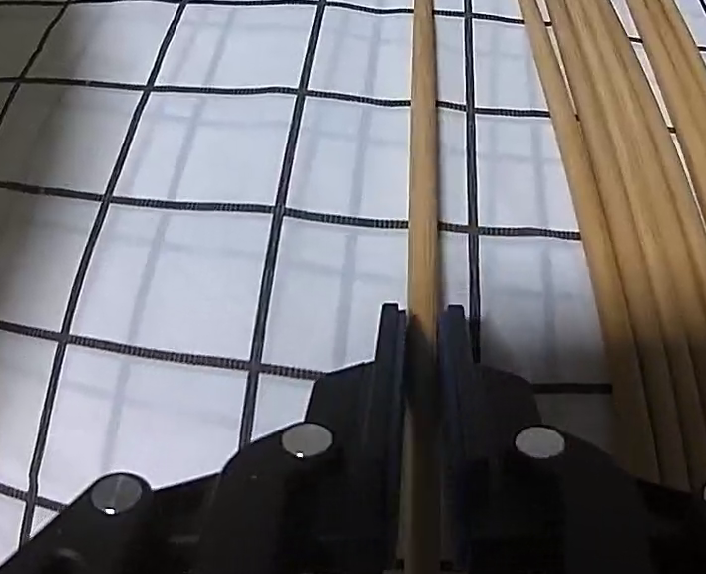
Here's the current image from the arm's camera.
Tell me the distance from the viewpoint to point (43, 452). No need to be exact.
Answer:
Looks like 5 inches.
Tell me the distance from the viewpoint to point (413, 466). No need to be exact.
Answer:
Looks like 5 inches.
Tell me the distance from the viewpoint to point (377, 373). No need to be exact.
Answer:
Looks like 4 inches.
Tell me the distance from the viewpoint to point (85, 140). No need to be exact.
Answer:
Looks like 6 inches.
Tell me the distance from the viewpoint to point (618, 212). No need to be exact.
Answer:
Looks like 6 inches.
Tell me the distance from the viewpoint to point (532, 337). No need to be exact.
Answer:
Looks like 5 inches.
